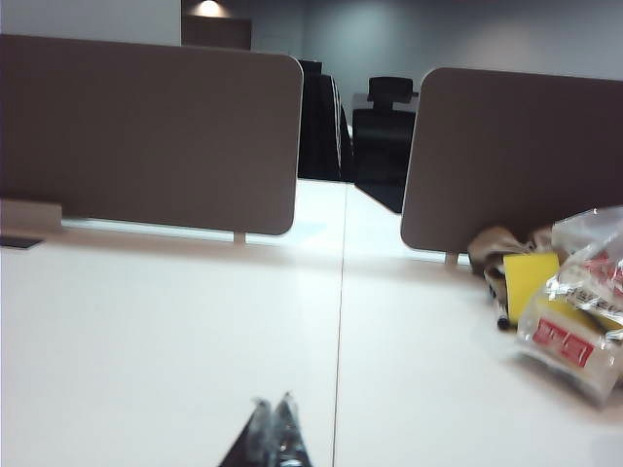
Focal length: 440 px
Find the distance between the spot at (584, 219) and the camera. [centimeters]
60.1 cm
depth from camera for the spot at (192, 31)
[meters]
5.874 m
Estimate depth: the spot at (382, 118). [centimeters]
298.8 cm
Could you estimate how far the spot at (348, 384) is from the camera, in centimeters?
45.1 cm
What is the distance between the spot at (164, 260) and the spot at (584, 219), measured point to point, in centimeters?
63.1 cm
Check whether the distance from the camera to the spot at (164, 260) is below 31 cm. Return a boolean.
false
